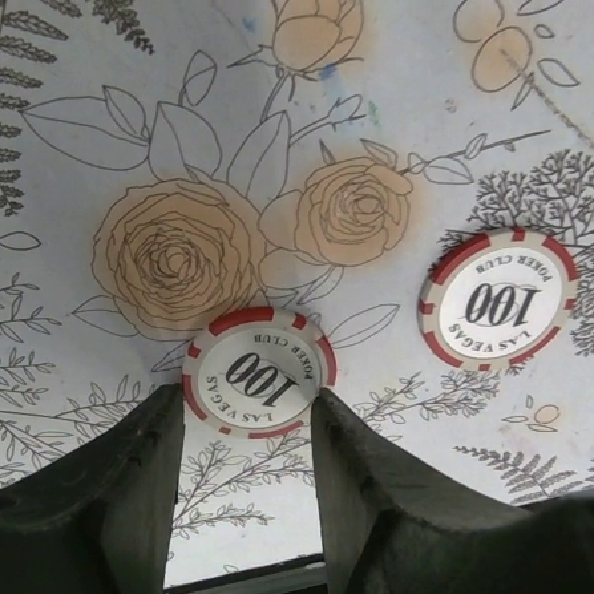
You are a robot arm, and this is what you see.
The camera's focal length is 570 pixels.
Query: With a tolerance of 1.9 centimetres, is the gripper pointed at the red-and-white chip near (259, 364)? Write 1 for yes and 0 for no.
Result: 1
